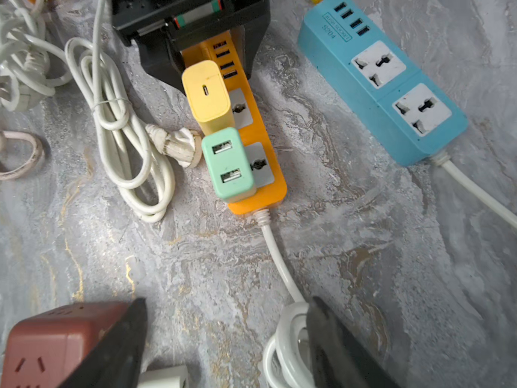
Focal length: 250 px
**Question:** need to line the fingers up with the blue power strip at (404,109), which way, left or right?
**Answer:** right

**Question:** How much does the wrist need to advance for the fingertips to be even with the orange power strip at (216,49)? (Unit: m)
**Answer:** 0.180

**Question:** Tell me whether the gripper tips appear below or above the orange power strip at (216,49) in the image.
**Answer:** below

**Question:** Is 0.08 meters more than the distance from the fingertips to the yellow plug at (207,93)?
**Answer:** no

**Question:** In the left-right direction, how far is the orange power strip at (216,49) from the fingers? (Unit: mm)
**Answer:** 14 left

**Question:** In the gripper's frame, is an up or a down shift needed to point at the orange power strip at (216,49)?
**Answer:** up

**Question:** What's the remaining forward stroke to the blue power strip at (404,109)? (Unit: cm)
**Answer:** 14.4

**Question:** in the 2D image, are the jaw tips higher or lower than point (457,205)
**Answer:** lower

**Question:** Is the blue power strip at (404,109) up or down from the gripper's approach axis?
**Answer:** up

